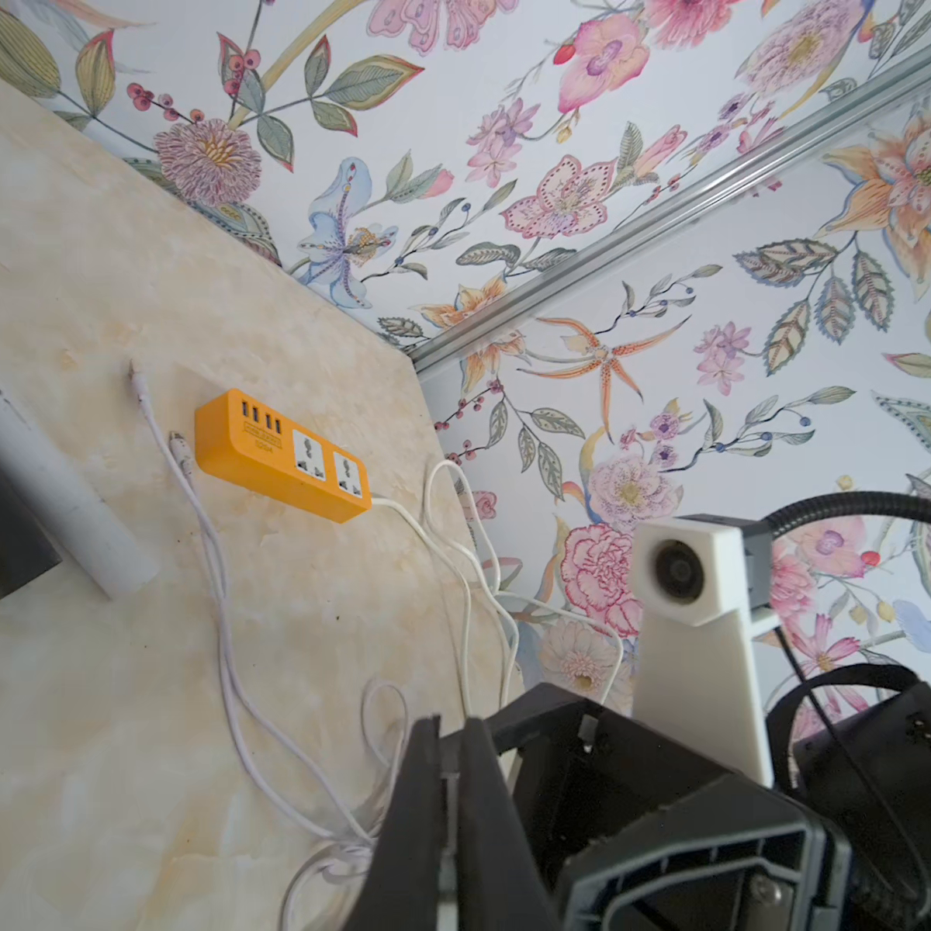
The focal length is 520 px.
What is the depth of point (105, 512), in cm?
24.8
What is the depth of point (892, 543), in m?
0.64
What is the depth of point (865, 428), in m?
0.67
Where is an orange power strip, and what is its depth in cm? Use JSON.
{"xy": [254, 448], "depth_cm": 35.3}
